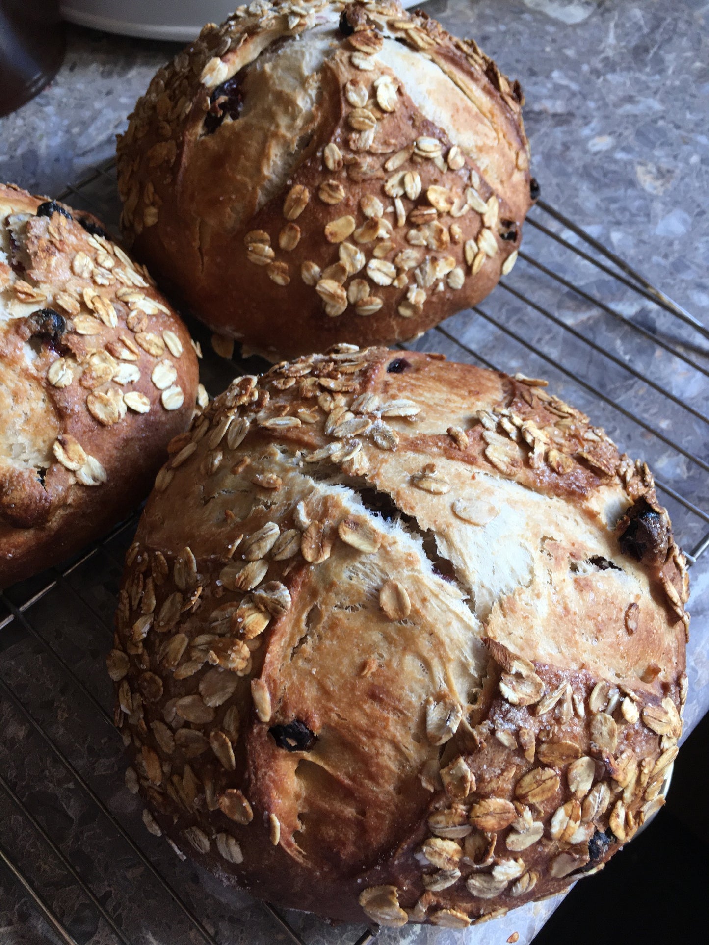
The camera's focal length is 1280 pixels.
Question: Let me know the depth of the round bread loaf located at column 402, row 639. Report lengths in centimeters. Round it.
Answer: 36 cm

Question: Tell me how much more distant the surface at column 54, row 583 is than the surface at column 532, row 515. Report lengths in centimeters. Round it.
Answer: 9 cm

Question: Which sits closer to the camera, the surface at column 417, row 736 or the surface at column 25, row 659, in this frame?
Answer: The surface at column 417, row 736

